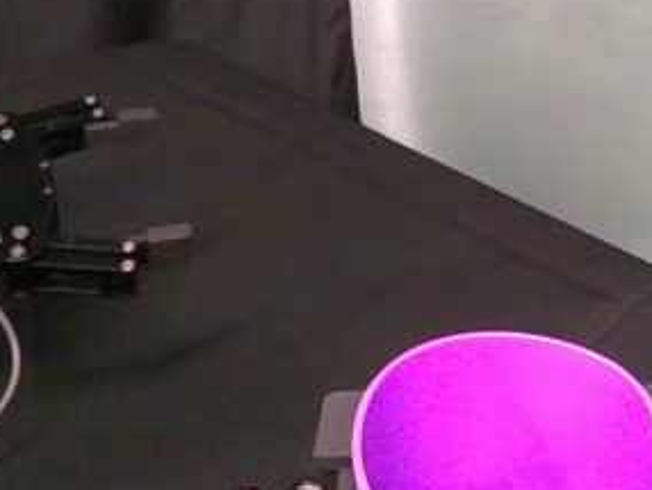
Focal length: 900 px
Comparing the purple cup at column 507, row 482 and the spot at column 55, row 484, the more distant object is the spot at column 55, row 484.
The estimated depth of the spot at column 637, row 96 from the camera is 0.830 m.
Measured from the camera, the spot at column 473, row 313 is 0.495 m away.
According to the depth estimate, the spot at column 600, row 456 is 0.158 m from the camera.
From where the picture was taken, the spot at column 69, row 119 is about 0.436 m away.
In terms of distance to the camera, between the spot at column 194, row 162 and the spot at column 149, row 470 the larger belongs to the spot at column 194, row 162.
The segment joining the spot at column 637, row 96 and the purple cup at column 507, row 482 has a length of 0.737 m.
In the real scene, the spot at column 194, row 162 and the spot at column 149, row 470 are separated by 0.299 m, point to point.
